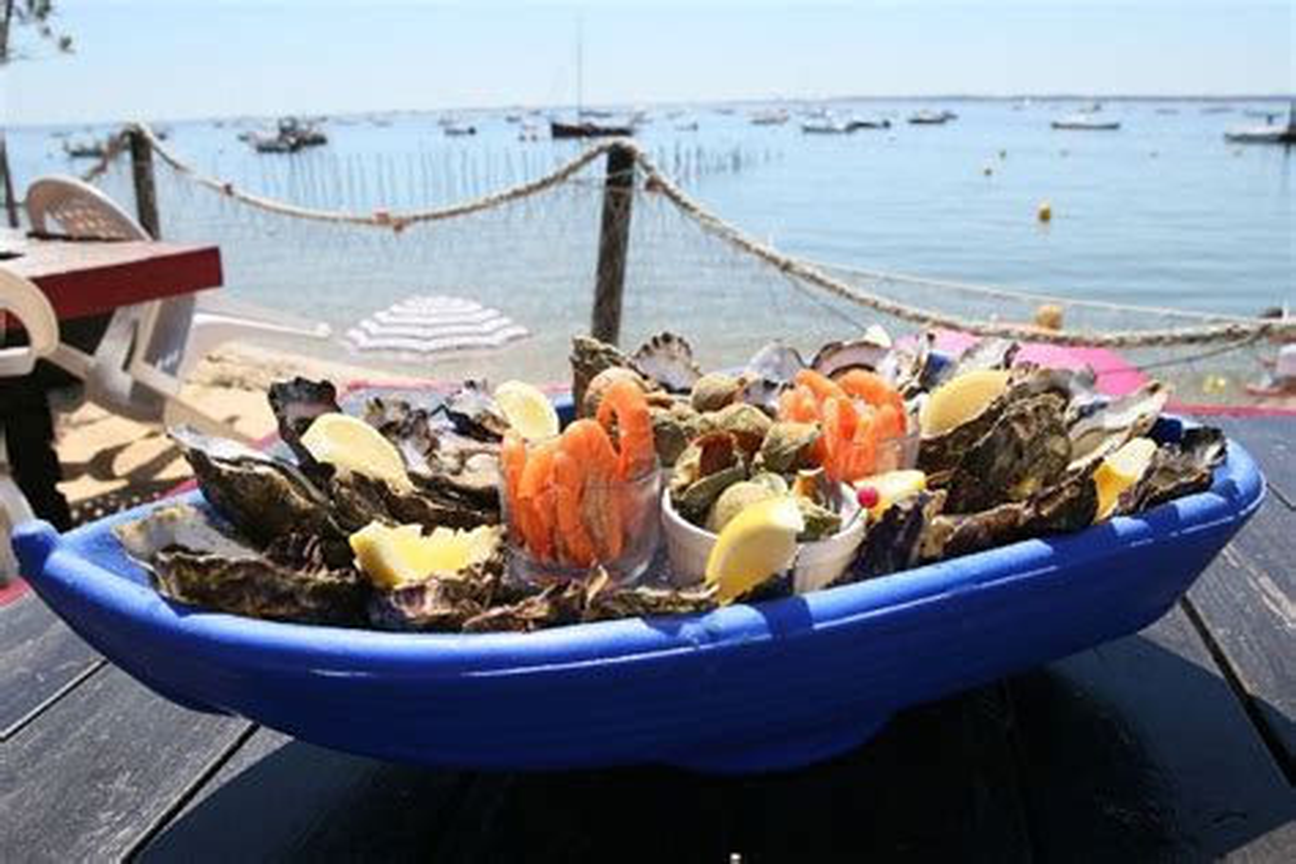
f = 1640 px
Based on this photo, what's the distance between the lemon wedge at column 419, row 550 and the blue serving bowl at column 649, row 663? Roughly is fine.
=> Approximately 133 millimeters.
Camera-to-oyster at column 244, row 570 range? Roughly is fine.
=> Depth: 700 millimeters.
How far is the blue serving bowl from where the picture was taken? Roughly is fine.
=> Maybe 685 millimeters.
Depth of the seafood platter at column 649, row 550 from the viewer? Roughly is fine.
=> The camera is 783 millimeters from the seafood platter at column 649, row 550.
